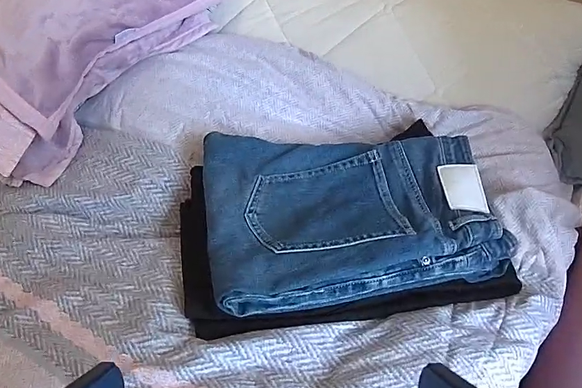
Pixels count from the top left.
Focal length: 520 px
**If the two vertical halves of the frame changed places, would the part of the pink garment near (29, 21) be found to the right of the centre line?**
yes

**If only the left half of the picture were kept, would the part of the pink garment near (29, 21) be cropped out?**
no

